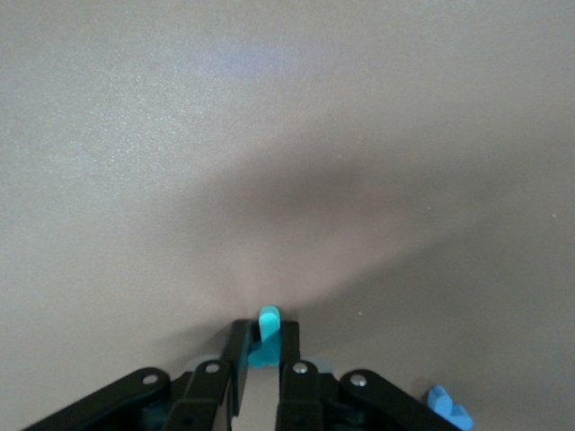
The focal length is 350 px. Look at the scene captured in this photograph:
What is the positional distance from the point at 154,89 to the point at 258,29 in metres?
0.048

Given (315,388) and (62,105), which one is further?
(62,105)

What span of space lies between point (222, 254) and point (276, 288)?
0.093 ft

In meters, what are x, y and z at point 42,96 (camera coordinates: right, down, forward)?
(-0.099, -0.048, 0.138)

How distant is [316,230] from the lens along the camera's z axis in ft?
0.498

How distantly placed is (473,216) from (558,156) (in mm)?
45

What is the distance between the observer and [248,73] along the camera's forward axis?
0.140m

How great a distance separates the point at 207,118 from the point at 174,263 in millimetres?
63

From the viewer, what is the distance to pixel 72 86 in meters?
0.138

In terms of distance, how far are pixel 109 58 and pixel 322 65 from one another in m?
0.085

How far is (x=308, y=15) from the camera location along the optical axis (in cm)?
13.8

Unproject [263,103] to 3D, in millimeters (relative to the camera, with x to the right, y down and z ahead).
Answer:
(-11, -46, 142)

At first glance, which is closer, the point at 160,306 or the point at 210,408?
the point at 210,408

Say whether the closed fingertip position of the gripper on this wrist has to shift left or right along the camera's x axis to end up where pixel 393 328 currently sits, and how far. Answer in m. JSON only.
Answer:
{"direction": "right", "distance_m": 0.059}

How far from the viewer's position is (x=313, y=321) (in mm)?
159

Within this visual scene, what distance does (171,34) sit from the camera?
13.6 cm

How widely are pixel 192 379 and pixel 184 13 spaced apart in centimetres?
13.5

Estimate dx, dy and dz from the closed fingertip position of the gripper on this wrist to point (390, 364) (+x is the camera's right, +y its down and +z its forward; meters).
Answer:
(0.059, 0.010, 0.000)

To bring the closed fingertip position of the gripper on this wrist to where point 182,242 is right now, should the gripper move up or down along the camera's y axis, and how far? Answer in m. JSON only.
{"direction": "up", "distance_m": 0.048}

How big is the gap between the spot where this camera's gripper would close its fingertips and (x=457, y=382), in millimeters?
95

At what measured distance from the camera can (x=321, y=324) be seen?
0.523 ft

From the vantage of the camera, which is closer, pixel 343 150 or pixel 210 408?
pixel 210 408

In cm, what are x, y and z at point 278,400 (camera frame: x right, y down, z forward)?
(-0.6, 8.8, 16.5)

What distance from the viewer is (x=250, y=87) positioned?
14.1 cm

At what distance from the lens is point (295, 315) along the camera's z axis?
6.22 inches
